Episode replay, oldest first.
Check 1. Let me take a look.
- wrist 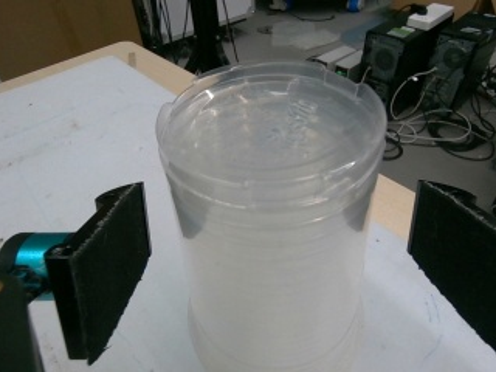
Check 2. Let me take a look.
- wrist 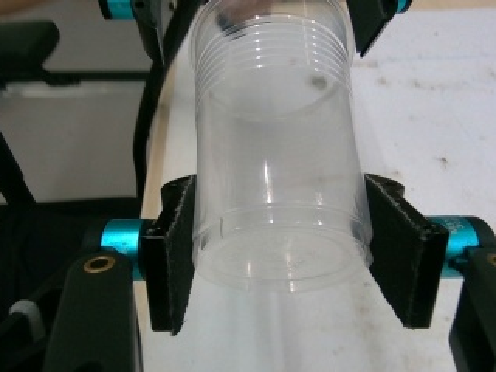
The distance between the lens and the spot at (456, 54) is 0.4 m.
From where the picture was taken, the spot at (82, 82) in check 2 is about 1.2 m away.
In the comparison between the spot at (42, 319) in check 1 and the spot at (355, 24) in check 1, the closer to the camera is the spot at (42, 319) in check 1.
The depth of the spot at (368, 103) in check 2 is 0.4 m.
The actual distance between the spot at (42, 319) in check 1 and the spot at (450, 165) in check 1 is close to 1.4 m.
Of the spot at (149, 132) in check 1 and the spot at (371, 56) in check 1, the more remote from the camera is the spot at (371, 56) in check 1.
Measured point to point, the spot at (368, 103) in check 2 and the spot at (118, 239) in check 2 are 0.3 m apart.
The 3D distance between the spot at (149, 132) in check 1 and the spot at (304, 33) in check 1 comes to 2.1 m.
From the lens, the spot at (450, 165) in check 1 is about 1.3 m away.
